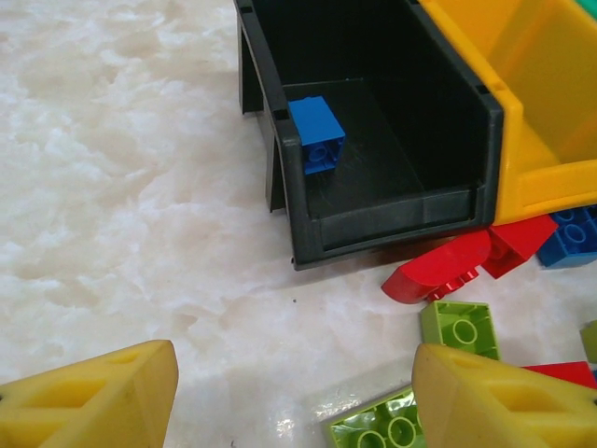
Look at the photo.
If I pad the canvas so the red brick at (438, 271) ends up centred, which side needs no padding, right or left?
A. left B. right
A.
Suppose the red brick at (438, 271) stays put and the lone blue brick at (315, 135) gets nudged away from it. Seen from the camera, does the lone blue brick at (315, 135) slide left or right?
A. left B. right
A.
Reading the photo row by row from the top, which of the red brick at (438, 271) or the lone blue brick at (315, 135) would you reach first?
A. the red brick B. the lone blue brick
B.
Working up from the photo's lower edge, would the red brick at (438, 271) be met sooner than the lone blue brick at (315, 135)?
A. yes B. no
A.
